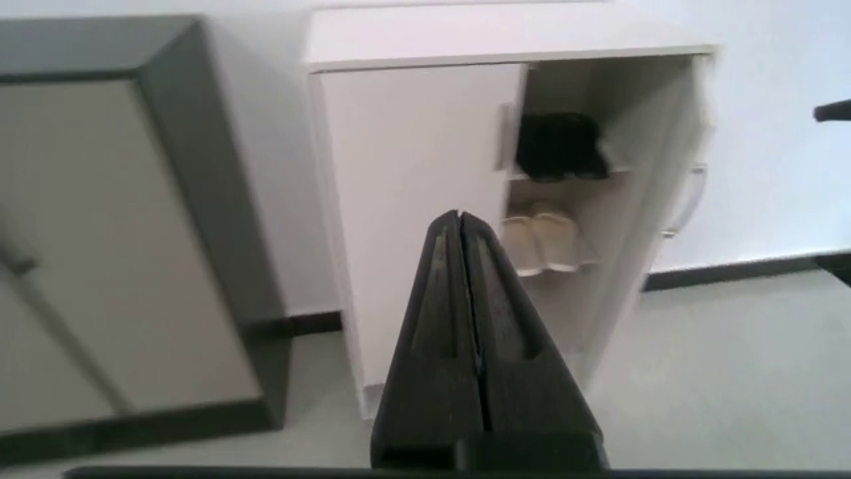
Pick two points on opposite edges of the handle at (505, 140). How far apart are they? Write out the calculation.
True size ≈ 8.5 cm
Edge pixels: (504, 170), (508, 103)
Apparent size = √((508 - 504)² + (170 - 103)²) = 67 px
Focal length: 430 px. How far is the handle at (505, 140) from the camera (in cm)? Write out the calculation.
Distance = focal length × true size / apparent size = 430 × 8.5 / 67 = 54.6 cm
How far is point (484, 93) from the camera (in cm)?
49.9
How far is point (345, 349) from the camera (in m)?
1.038
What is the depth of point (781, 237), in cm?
119.0
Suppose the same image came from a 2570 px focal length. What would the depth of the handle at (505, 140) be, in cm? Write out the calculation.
Distance = focal length × true size / apparent size = 2570 × 8.5 / 67 = 326.0 cm
